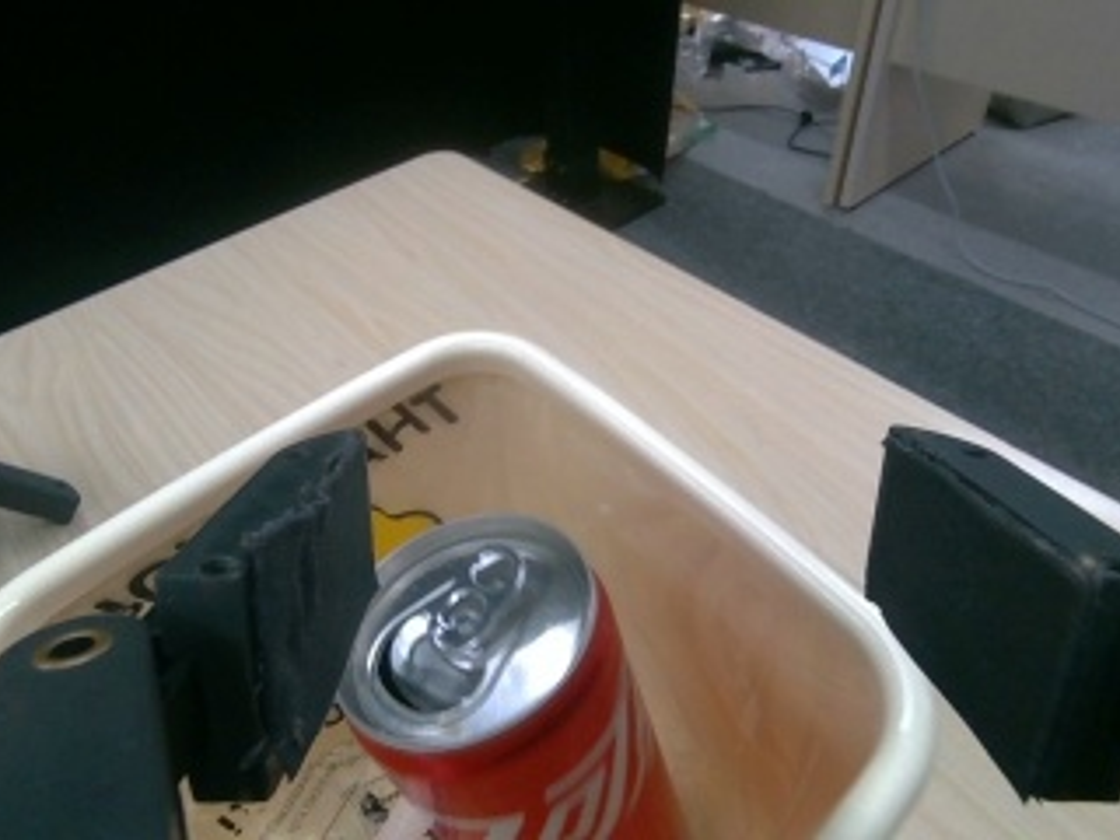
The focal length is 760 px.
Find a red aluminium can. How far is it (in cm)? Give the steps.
Position in the image: (495, 708)
Edge pixels: (364, 748), (626, 658)
Size in pixels = sqrt((626 - 364)**2 + (748 - 658)**2) = 277 px
Physical size ~ 5.3 cm
Depth = focal length * physical size / size in pixels = 760 * 5.3 / 277 = 14.5 cm
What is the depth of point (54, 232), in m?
0.914
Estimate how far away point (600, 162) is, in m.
1.700
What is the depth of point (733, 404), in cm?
40.2
